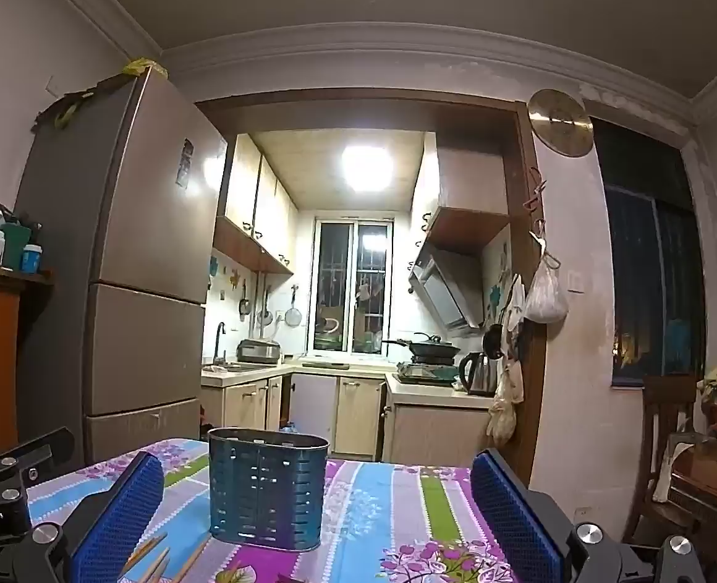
Prompt: Check whether the distance from the camera to pixel (233, 321) is below 500 centimeters. Reply YES or NO.
Response: YES

Prompt: Check whether the distance from the camera to pixel (430, 565) is below 77 centimeters. Reply YES or NO.
Response: YES

Prompt: Check whether the distance from the camera to pixel (606, 486) is below 300 centimeters. Reply YES or NO.
Response: YES

Prompt: Check whether the distance from the camera to pixel (101, 196) is below 200 centimeters. Reply YES or NO.
Response: YES

Prompt: Check whether the distance from the camera to pixel (268, 407) is below 100 centimeters. Reply YES or NO.
Response: NO

Prompt: Check whether the distance from the camera to pixel (246, 108) is below 200 centimeters. Reply YES or NO.
Response: YES

Prompt: Length of the straight line joining pixel (430, 565) and pixel (606, 486)?
Response: Best guess: 144 centimeters.

Prompt: What distance is there between pixel (246, 108) and pixel (455, 289)?
Response: ~155 centimeters

